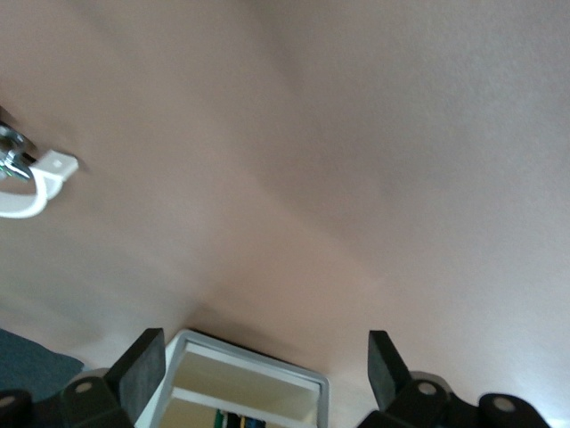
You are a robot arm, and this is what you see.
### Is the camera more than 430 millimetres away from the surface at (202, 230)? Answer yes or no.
no

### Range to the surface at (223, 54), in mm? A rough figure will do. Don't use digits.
two hundred nine millimetres

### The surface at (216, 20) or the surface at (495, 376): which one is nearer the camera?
the surface at (216, 20)

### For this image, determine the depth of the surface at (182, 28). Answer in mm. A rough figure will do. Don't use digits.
two hundred two millimetres

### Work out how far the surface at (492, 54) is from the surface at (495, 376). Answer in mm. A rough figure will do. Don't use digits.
four hundred ninety millimetres

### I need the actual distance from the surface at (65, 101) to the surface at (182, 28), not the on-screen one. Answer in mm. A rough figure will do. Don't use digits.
one hundred sixteen millimetres

